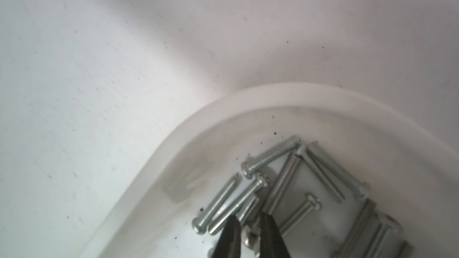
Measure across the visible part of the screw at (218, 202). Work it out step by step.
Real size ≈ 3.7 cm
Opposite edges: (194, 230), (239, 180)
Size in the image = √((239 − 194)² + (230 − 180)²) = 67 px
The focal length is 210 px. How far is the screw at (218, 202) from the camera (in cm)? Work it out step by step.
Depth = focal length × real size ÷ size in the image = 210 × 3.7 ÷ 67 = 11.6 cm
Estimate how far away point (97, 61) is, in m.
0.139
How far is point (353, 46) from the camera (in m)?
0.114
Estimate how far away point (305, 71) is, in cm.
11.7
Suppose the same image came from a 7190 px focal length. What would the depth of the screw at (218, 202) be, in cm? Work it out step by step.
Depth = focal length × real size ÷ size in the image = 7190 × 3.7 ÷ 67 = 397.1 cm
